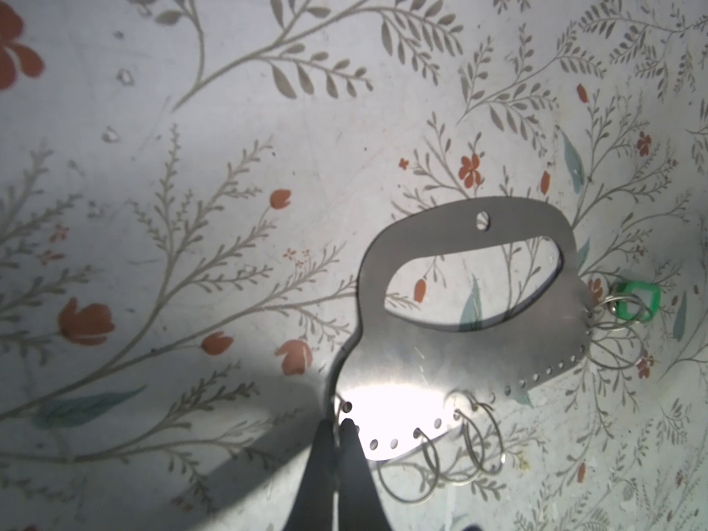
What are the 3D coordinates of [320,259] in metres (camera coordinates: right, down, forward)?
(-0.011, -0.002, 0.098)

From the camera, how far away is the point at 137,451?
77mm

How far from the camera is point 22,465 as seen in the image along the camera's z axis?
66mm

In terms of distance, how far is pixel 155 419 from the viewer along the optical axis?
0.257 ft

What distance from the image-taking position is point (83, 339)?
70mm

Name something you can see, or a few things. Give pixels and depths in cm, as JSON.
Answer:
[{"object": "green tag", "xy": [636, 301], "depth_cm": 18.4}]

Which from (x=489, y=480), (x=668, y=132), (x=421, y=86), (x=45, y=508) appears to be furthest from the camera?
(x=668, y=132)

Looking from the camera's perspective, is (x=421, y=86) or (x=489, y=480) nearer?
(x=421, y=86)

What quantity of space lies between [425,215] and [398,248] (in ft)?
0.055

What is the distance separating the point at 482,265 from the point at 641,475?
0.199 m

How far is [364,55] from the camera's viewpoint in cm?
10.1

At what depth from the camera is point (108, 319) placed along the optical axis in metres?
0.072

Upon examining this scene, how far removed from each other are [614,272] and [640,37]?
4.85 inches

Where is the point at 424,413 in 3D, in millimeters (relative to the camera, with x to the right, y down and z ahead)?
(27, 54, 120)

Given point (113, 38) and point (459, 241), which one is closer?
point (113, 38)

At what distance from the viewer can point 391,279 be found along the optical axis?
11.1 cm

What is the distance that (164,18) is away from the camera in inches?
2.94

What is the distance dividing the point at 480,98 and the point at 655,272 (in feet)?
0.560
